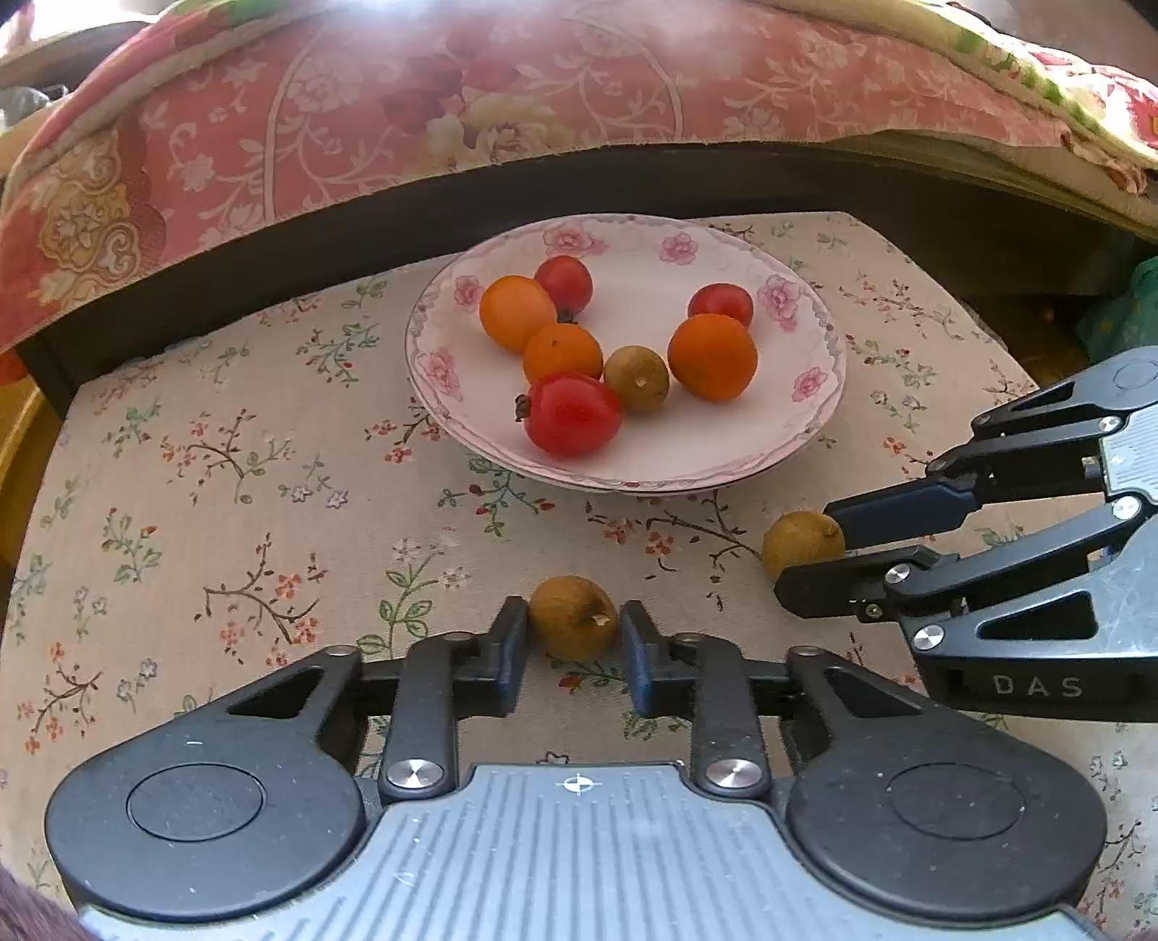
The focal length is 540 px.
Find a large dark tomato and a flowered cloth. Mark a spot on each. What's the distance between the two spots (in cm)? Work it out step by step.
Large dark tomato: pixel (569, 413), depth ≈ 18.3 cm
Flowered cloth: pixel (251, 498), depth ≈ 19.7 cm
Offset in the image plane ≈ 13.7 cm
Depth offset = 19.7 - 18.3 = 1.4 cm
Straight-line distance = √(offset in the image plane² + depth offset²) = √(13.7² + 1.4²) = 13.8 cm
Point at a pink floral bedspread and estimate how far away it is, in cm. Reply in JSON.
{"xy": [223, 125], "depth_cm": 20.2}
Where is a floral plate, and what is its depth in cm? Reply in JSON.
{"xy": [649, 266], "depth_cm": 26.5}
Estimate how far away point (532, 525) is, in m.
0.193
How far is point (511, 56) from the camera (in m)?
0.230
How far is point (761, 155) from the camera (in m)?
0.301
